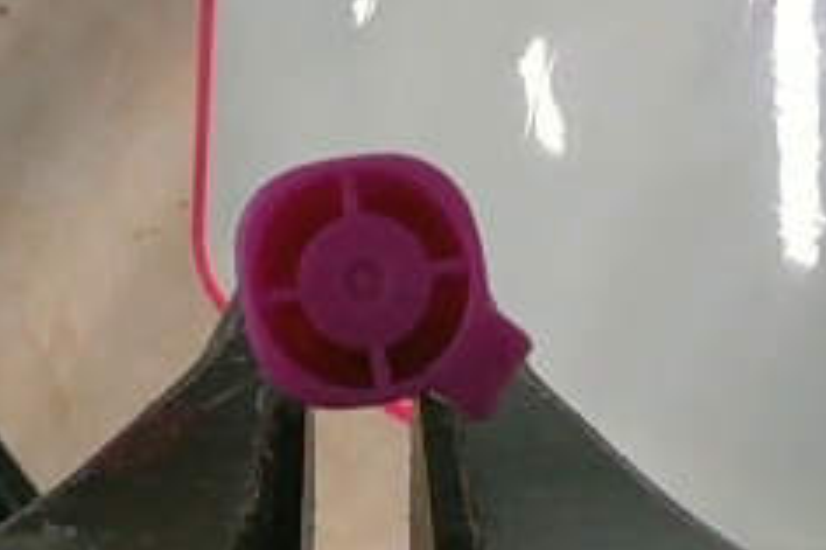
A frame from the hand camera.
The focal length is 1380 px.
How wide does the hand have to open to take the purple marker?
1.8 cm

